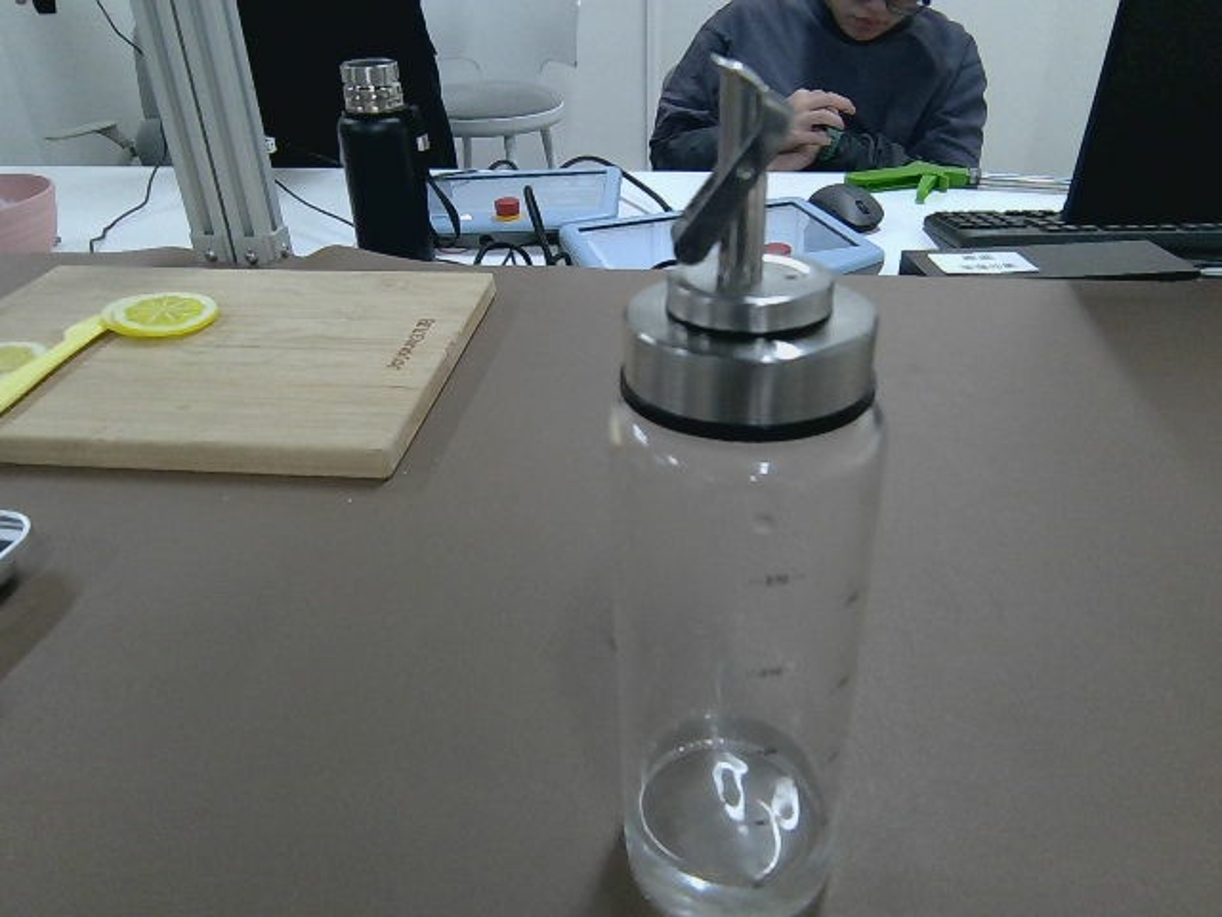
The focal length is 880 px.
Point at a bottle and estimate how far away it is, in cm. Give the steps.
Pixel: (384, 138)
Opposite edges: (341, 162), (421, 157)
Size in the image = sqrt((421 - 341)^2 + (162 - 157)^2) = 80 px
Real size: about 7.1 cm
Depth = focal length * real size / size in the image = 880 * 7.1 / 80 = 78.1 cm
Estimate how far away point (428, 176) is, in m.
0.812
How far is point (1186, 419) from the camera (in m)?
0.457
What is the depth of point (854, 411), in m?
0.170
